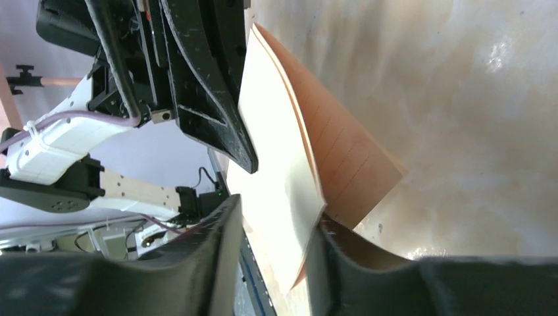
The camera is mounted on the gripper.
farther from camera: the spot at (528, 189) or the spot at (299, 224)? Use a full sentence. Between the spot at (528, 189) and the spot at (299, 224), the object deeper in the scene is the spot at (299, 224).
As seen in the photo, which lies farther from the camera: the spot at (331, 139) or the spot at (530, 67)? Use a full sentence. From the camera's viewpoint, the farther of the spot at (331, 139) and the spot at (530, 67) is the spot at (331, 139).
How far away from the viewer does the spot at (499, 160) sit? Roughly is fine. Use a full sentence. The spot at (499, 160) sits 4 in from the camera.
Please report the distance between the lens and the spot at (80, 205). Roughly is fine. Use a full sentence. Relative to the camera, the spot at (80, 205) sits at a depth of 18 in.
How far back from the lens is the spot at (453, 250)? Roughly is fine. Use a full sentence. The spot at (453, 250) appears at a camera distance of 5 in.
